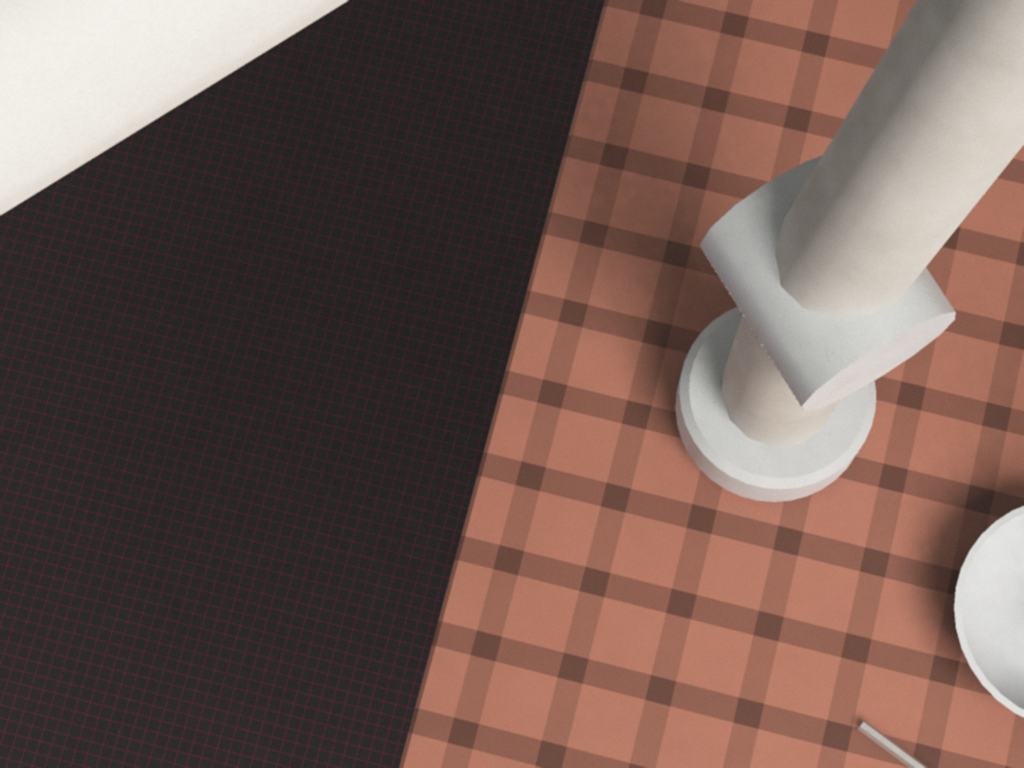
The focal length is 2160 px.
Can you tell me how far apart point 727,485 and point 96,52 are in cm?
69.4

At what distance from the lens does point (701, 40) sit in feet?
3.402

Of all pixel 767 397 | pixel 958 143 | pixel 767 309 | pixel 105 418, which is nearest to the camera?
pixel 958 143

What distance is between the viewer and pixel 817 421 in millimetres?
919

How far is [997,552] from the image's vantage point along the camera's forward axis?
956 mm

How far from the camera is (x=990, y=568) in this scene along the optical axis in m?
0.957

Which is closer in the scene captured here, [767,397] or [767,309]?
[767,309]

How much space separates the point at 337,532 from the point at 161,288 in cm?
27.8

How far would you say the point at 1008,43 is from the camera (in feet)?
1.909

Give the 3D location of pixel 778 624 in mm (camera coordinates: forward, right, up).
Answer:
(964, 119, -107)

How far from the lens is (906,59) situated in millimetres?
629

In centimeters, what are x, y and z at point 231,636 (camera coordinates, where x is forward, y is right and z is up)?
(186.8, -24.3, -21.8)

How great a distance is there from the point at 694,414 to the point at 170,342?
105.8 cm

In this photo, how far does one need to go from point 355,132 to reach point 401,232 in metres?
0.107

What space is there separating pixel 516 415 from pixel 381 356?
0.951 m

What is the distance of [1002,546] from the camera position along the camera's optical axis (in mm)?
957

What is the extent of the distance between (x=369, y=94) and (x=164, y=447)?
378 mm

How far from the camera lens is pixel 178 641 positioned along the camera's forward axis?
73.51 inches

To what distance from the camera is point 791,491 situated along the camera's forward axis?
95.5cm

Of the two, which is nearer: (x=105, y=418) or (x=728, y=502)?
(x=728, y=502)

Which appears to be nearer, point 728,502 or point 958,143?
point 958,143

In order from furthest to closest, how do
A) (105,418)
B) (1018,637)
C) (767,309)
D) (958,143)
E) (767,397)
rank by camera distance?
(105,418) → (1018,637) → (767,397) → (767,309) → (958,143)

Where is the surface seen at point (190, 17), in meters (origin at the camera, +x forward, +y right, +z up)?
(0.298, -0.044, 0.051)
